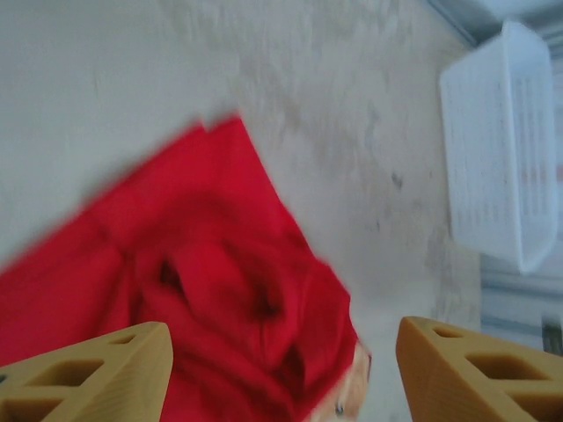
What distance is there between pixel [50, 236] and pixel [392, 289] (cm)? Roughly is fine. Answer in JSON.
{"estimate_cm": 38}

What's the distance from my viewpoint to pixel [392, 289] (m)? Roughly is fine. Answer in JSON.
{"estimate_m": 0.44}

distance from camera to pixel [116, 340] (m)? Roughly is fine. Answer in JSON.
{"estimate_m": 0.08}

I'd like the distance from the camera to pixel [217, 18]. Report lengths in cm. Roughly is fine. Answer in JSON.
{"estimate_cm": 27}

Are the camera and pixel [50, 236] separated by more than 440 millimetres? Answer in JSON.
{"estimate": false}

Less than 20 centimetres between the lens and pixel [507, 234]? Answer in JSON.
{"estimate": false}

